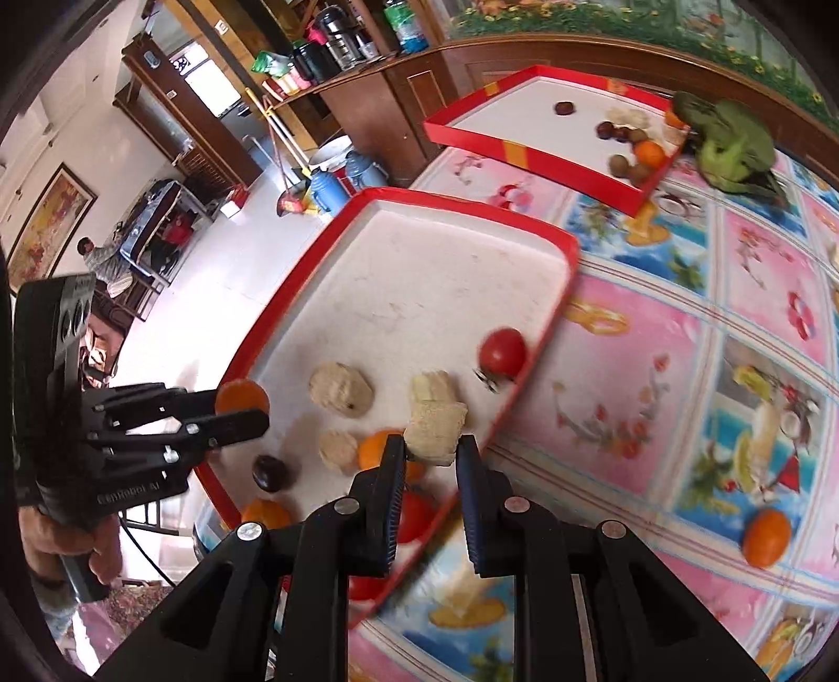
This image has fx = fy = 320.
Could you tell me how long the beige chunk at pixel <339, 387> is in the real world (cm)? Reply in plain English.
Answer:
around 4.5 centimeters
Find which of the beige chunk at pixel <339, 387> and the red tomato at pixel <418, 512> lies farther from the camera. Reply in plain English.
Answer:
The beige chunk, by depth.
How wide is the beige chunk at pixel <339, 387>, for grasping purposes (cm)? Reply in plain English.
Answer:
Close to 3.0 centimeters.
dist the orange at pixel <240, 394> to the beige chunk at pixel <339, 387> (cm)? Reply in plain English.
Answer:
The distance is about 6.3 centimeters.
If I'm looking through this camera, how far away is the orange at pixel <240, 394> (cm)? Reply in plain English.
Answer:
The depth is 17.1 centimeters.
